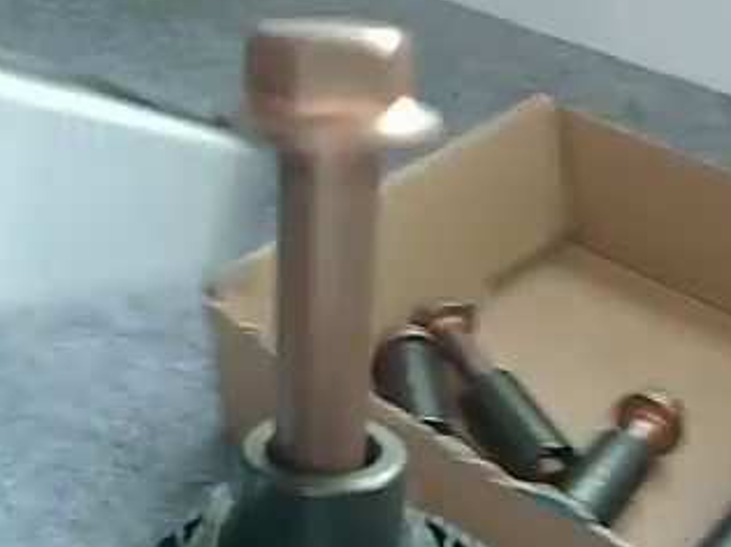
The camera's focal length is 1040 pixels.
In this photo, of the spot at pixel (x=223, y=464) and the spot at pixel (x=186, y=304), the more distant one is the spot at pixel (x=186, y=304).
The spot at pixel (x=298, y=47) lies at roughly 9.0 cm from the camera.
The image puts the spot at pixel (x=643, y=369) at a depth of 31.9 cm.
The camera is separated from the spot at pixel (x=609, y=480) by 25.9 cm.
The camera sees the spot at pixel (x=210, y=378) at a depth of 31.6 cm.
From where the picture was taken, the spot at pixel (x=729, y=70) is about 47.9 cm away.
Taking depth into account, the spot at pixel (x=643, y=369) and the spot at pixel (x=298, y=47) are 25.1 cm apart.
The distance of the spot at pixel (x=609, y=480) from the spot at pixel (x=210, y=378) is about 12.4 cm.
